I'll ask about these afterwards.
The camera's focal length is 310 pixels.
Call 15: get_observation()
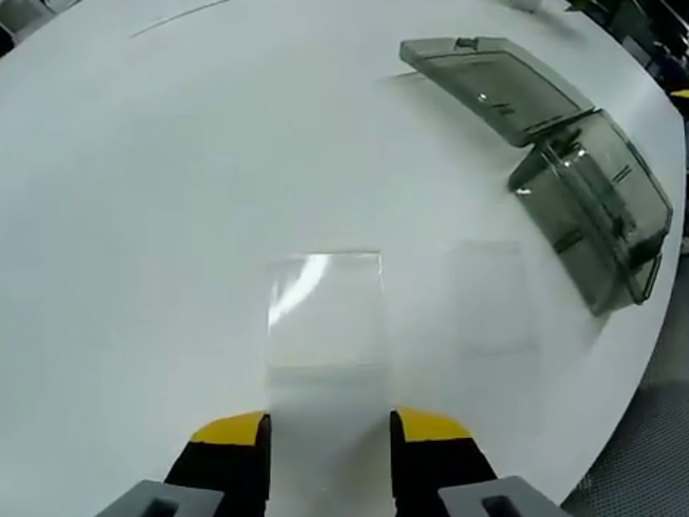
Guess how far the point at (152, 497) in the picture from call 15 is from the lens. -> 4cm
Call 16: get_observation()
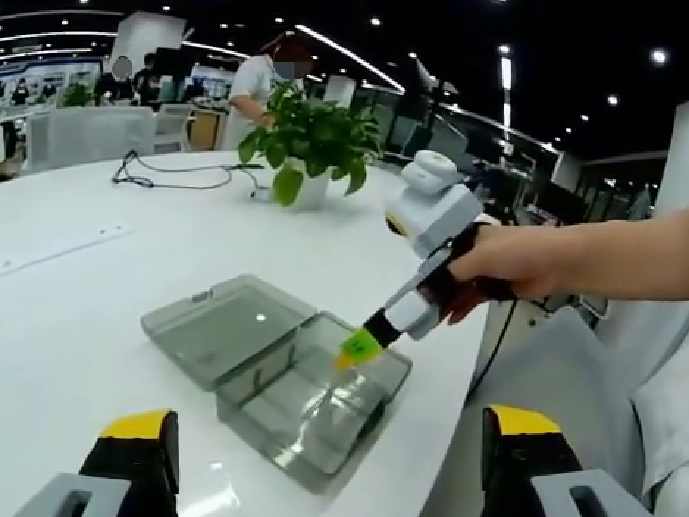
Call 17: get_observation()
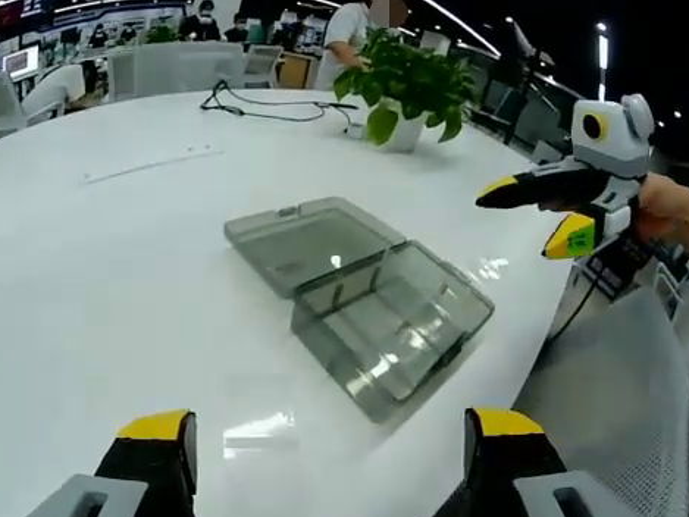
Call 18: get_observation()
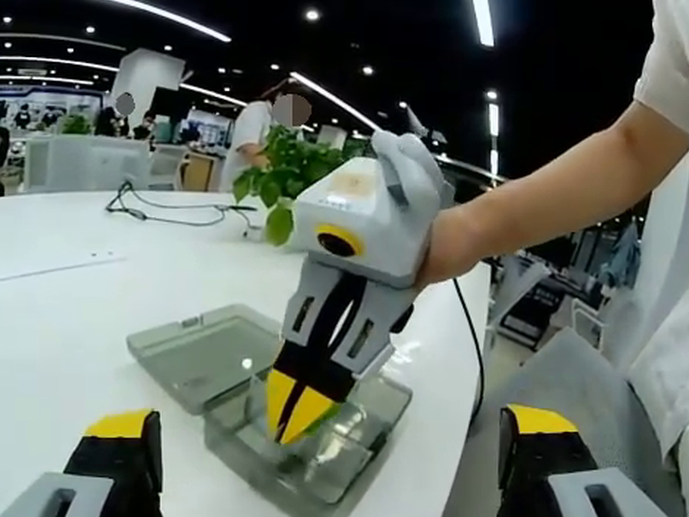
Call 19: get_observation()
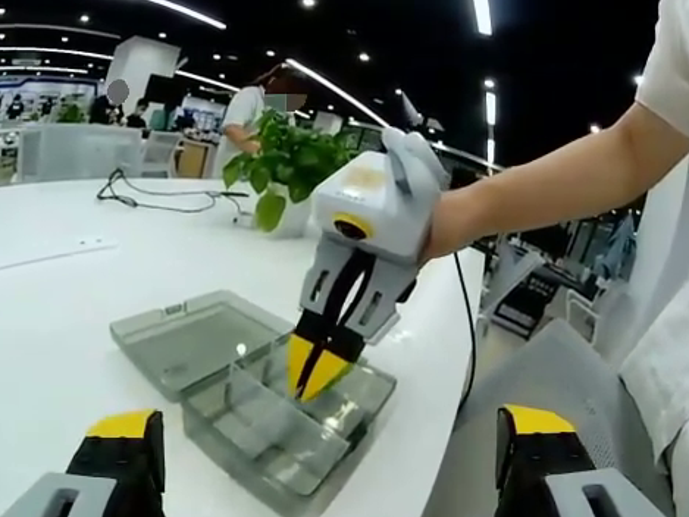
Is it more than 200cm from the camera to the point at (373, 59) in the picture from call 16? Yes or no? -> yes
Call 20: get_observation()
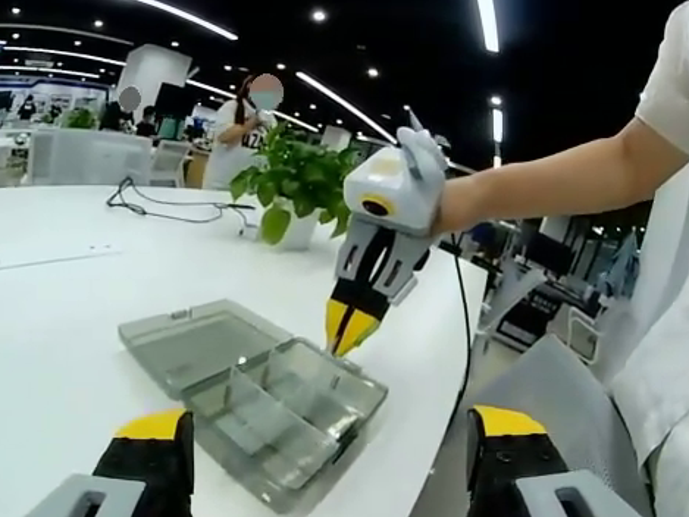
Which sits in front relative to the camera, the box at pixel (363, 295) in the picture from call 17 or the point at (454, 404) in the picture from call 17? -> the point at (454, 404) in the picture from call 17
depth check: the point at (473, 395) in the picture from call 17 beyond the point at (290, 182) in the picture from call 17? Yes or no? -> no
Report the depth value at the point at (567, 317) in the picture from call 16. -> 29cm
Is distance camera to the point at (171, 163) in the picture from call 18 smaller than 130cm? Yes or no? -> no
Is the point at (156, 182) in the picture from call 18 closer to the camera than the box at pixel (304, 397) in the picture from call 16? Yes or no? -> no
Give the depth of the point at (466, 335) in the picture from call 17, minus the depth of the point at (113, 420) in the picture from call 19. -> 16cm
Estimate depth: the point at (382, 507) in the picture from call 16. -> 19cm
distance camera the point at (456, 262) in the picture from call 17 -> 41cm
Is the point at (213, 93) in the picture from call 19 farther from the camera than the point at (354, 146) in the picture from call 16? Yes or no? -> yes
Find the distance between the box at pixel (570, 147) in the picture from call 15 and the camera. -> 21cm
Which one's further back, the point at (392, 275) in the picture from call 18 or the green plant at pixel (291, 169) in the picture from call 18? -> the green plant at pixel (291, 169) in the picture from call 18
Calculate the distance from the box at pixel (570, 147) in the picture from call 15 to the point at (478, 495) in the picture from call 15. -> 28cm
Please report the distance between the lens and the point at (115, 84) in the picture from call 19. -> 257cm
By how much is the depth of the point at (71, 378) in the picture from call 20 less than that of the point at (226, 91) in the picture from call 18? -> 484cm
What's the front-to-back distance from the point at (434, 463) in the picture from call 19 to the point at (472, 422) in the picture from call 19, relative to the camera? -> 6cm
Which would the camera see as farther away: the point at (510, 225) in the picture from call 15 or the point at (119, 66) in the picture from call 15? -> the point at (119, 66) in the picture from call 15
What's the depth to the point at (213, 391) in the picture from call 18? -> 22cm
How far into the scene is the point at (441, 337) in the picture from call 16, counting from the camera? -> 44cm
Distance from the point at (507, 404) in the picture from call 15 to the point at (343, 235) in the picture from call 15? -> 12cm
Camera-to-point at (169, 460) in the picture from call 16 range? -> 7cm
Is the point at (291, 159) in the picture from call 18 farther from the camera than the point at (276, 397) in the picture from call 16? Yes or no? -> yes
